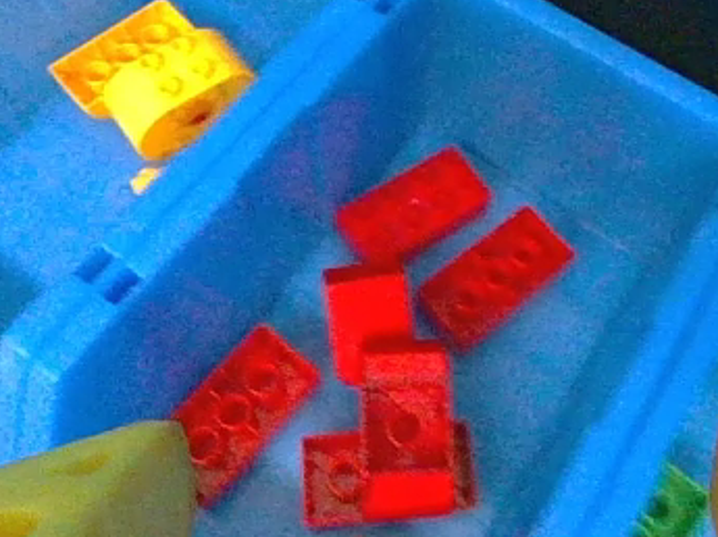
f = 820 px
Input: left/right distance from the fingertips to the small square red lego located at (471,296)
Give it in cm. Answer in JSON. Count right as positive.
Output: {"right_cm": 1.1}
Input: Are the gripper fingertips closer than 20 centimetres to the yellow lego located at (157,73)? Answer in JSON.
Output: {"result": false}
Input: Does the TCP fall short of the small square red lego located at (471,296) after 40 centimetres along its heading? Answer in JSON.
Output: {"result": false}
